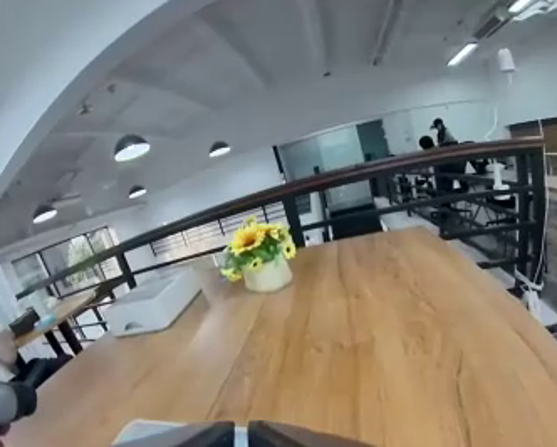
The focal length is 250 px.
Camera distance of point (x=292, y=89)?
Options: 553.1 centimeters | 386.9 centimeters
553.1 centimeters
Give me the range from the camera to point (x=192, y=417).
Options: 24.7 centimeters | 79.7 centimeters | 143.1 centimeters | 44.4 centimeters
24.7 centimeters
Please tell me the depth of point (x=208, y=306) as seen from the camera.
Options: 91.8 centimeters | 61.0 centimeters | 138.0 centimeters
61.0 centimeters
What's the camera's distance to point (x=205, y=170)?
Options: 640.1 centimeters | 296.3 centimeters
640.1 centimeters
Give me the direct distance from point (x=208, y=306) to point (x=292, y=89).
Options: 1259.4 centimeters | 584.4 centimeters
584.4 centimeters
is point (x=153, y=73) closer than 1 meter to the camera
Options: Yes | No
No
